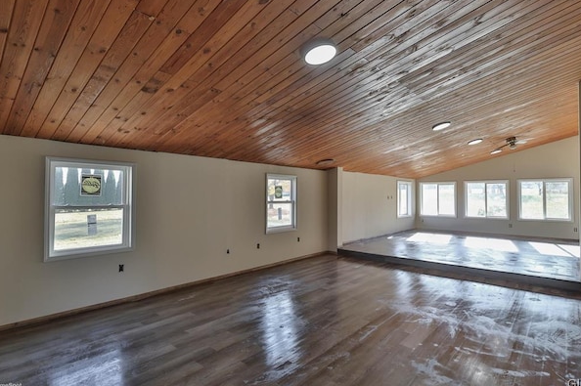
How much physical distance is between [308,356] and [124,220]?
3.10 meters

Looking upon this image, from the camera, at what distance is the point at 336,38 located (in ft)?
7.65

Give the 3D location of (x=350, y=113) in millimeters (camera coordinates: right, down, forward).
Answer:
(820, -1085, 4003)

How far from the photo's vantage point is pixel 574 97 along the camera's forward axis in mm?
4992

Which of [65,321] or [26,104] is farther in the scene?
[65,321]

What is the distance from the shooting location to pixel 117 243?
13.5 feet

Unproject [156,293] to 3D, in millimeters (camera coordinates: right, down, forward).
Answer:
(-2009, 1501, 4412)

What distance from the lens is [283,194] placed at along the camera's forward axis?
261 inches

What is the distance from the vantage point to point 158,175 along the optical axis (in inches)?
176

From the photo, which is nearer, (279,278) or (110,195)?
(110,195)

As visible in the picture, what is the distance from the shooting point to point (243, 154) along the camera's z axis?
5.25 m

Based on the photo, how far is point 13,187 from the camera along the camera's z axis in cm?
328

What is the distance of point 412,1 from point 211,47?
149cm

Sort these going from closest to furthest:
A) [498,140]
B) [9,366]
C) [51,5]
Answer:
[51,5] → [9,366] → [498,140]

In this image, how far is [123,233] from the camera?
4155 mm

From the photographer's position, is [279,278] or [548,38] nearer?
[548,38]

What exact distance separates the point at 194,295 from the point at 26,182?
2.51m

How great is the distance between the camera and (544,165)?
8.95 meters

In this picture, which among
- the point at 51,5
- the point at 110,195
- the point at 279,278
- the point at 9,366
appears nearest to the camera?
the point at 51,5

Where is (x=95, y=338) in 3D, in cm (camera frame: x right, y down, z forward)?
(-201, 150, 305)

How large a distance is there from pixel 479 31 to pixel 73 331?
4.98 meters

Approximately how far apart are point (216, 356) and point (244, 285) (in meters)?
2.15

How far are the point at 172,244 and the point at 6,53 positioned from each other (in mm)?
3168
